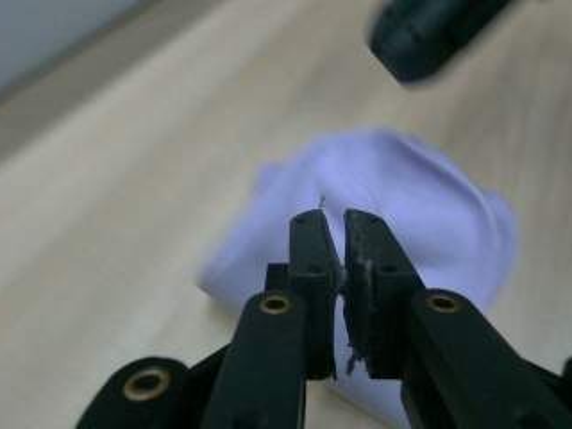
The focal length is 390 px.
Input: What's the distance from my viewpoint to pixel (x=158, y=215) in m?
Output: 0.155 metres
Input: Can you tell how far pixel (x=245, y=49) is from the camera in m?
Output: 0.209 metres
Input: distance camera pixel (x=569, y=143)
[m]
Output: 0.190 metres
Input: Which is nearer to us in this shot, pixel (x=79, y=315) or pixel (x=274, y=43)?
Output: Pixel (x=79, y=315)
